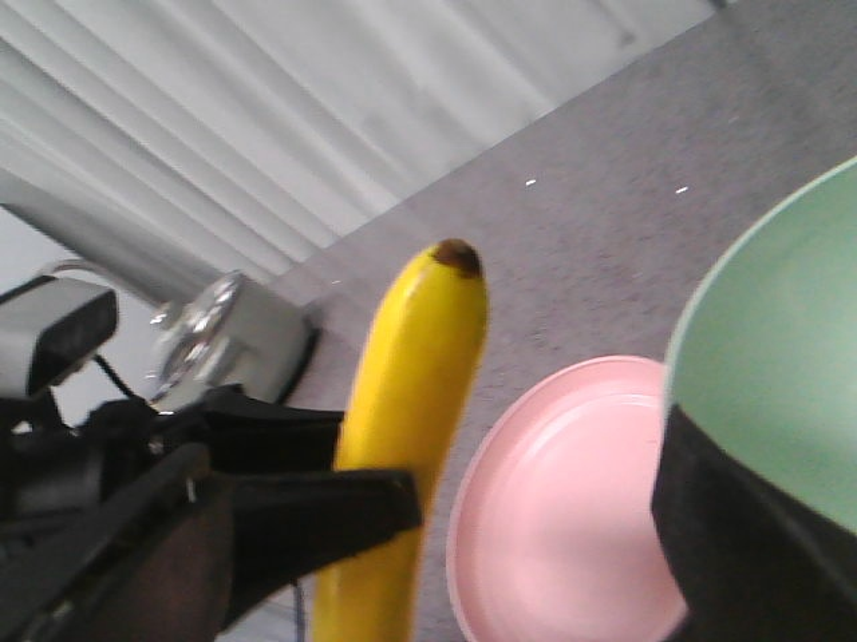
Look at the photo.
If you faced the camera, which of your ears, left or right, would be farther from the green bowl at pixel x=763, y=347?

right

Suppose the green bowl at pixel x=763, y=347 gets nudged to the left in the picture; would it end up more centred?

yes

